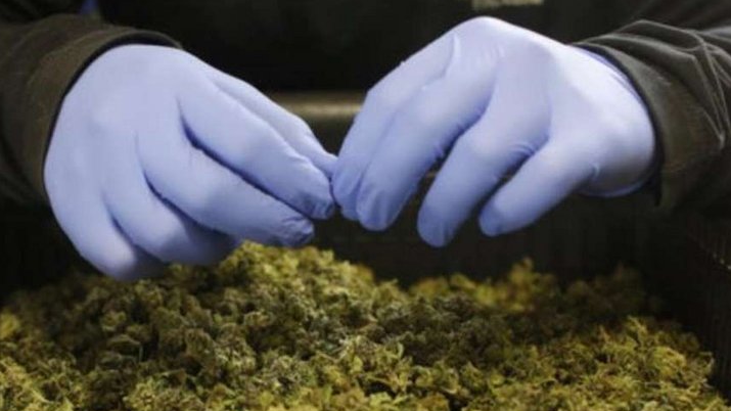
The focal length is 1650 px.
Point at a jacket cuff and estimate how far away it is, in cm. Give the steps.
Pixel: (668, 113)
Endpoints: (625, 34), (700, 181)
Apparent size = √((700 - 625)² + (181 - 34)²) = 165 px
Real size ≈ 8.3 cm
Depth = focal length · real size / apparent size = 1650 · 8.3 / 165 = 83.0 cm
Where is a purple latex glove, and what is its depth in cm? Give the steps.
Pixel: (492, 132)
Endpoints: (338, 160), (645, 107)
Apparent size = √((645 - 338)² + (160 - 107)²) = 312 px
Real size ≈ 15.1 cm
Depth = focal length · real size / apparent size = 1650 · 15.1 / 312 = 79.9 cm
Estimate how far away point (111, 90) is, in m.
0.819
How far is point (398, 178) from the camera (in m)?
0.805
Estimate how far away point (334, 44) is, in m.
1.094
